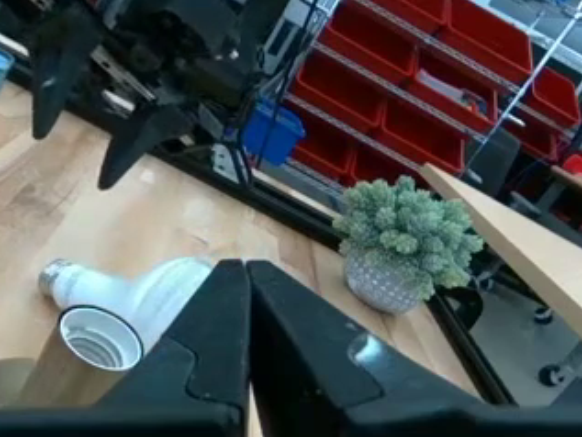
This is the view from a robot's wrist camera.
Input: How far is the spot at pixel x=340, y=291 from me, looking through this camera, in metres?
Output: The camera is 0.685 metres from the spot at pixel x=340, y=291.
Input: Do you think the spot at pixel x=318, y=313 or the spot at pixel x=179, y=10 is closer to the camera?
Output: The spot at pixel x=318, y=313 is closer.
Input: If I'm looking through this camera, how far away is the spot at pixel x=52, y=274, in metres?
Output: I'd estimate 0.380 metres.
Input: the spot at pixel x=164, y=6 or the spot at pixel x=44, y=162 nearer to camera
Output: That's the spot at pixel x=164, y=6.
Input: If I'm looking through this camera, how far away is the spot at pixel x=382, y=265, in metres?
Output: Close to 0.649 metres.
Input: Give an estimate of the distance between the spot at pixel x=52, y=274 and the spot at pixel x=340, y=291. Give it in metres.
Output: Roughly 0.373 metres.
